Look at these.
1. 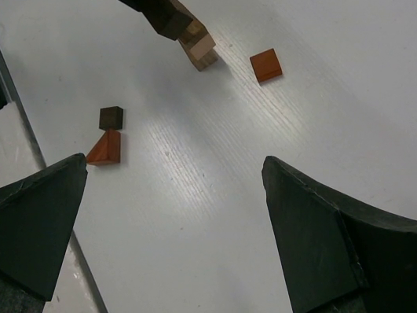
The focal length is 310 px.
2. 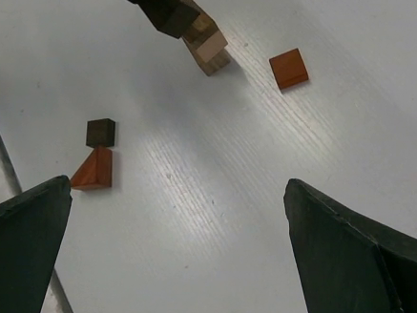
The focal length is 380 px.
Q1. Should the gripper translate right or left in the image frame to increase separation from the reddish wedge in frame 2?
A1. Right.

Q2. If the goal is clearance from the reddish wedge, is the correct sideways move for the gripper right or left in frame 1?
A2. Right.

